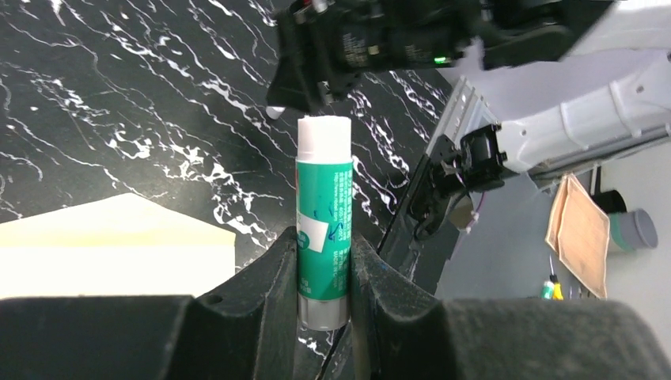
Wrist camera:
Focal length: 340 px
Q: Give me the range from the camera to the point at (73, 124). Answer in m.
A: 0.348 meters
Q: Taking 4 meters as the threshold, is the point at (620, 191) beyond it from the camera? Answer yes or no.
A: no
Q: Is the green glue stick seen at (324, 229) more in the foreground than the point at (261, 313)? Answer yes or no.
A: no
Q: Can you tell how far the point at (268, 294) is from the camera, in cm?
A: 7.8 centimeters
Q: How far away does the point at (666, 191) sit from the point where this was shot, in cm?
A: 227.0 centimeters
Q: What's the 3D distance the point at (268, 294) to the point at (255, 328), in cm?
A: 2.2 centimeters
